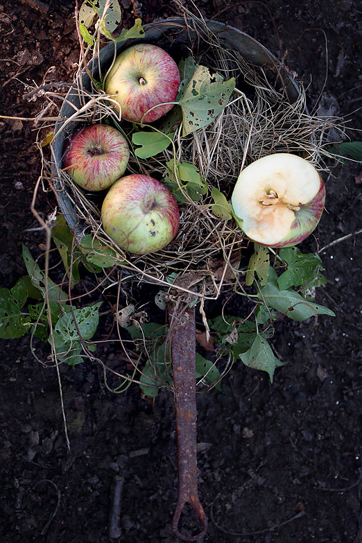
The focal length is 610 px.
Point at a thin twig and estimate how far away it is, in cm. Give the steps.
Pixel: (257, 530)
Edges: (216, 526), (304, 514)
Apparent size = √((304 − 216)² + (526 − 514)²) = 89 px
Actual size ≈ 7.6 cm
Depth = focal length × actual size ÷ apparent size = 610 × 7.6 ÷ 89 = 52.1 cm
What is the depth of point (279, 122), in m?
0.465
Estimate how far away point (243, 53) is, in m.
0.459
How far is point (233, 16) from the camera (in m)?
0.501
